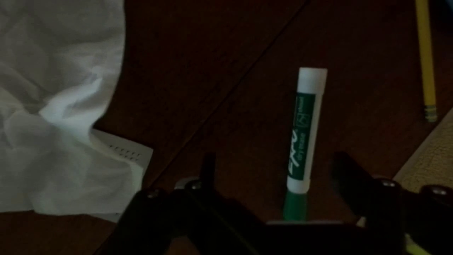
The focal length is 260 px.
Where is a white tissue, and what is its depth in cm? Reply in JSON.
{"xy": [63, 141], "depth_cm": 16.1}
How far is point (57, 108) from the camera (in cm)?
14.7
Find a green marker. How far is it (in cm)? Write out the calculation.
Position in the image: (305, 137)
Opposite edges: (290, 143), (314, 145)
Size in the image = sqrt((314 - 290)^2 + (145 - 143)^2) = 24 px
Physical size ≈ 1.8 cm
Distance = focal length * physical size / size in the image = 260 * 1.8 / 24 = 19.5 cm
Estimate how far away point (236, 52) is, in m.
0.179
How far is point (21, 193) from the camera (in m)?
0.171
